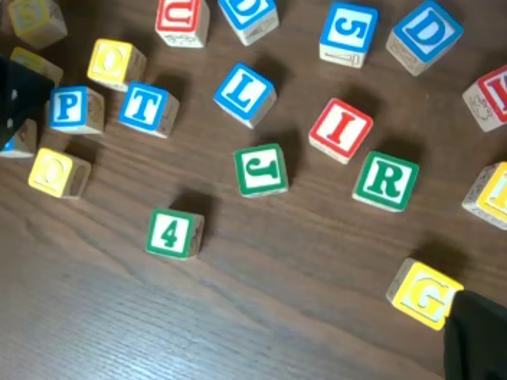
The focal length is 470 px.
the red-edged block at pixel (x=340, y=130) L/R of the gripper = right
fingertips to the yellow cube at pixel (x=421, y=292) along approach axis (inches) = 6
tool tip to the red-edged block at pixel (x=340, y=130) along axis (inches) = 8
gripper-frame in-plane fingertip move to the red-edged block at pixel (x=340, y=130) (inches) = 4 to the right, then 1 down
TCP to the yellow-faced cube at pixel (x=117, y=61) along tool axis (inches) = 11
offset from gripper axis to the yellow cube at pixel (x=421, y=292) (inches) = 5 to the right, then 4 down
